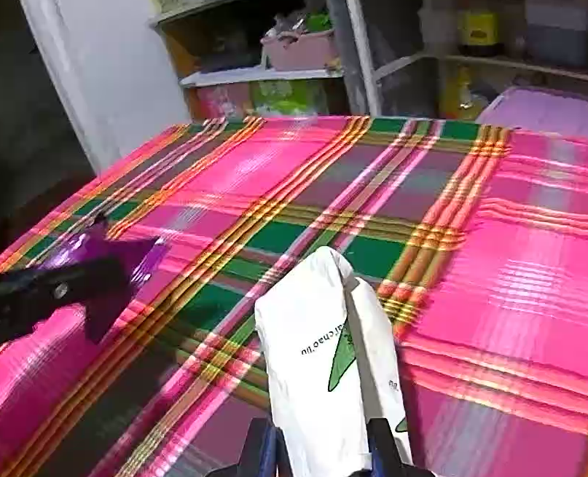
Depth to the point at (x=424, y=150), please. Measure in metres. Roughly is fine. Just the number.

0.38

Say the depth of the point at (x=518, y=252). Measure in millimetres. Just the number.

242

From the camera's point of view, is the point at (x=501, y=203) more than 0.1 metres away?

Yes

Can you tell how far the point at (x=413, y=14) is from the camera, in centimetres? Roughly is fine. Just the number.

112

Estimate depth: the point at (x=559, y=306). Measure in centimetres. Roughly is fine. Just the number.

20

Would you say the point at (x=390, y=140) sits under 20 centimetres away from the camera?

No

